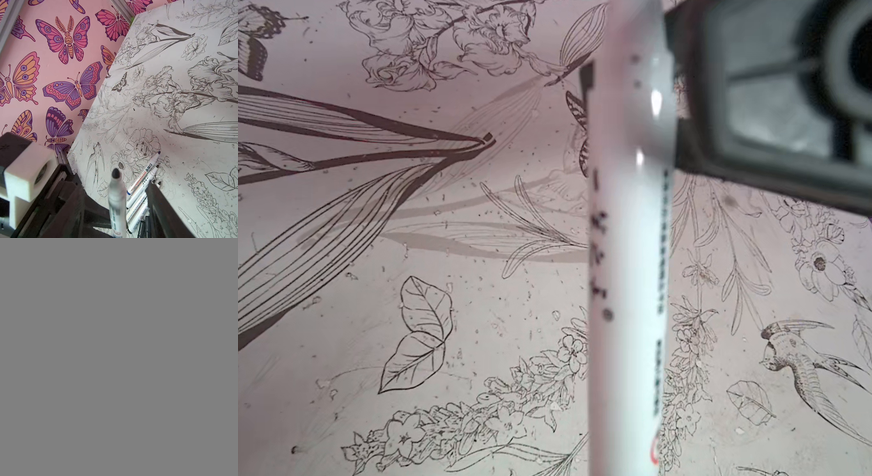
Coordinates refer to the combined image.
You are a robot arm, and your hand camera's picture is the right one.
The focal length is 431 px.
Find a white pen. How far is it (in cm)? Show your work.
Pixel: (628, 297)
Endpoints: (589, 271), (666, 270)
Size in the image = sqrt((666 - 589)**2 + (271 - 270)**2) = 77 px
True size ~ 1.2 cm
Depth = focal length * true size / size in the image = 431 * 1.2 / 77 = 6.7 cm
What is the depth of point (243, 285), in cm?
21.8
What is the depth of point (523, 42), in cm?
40.3
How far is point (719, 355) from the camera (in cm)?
35.3
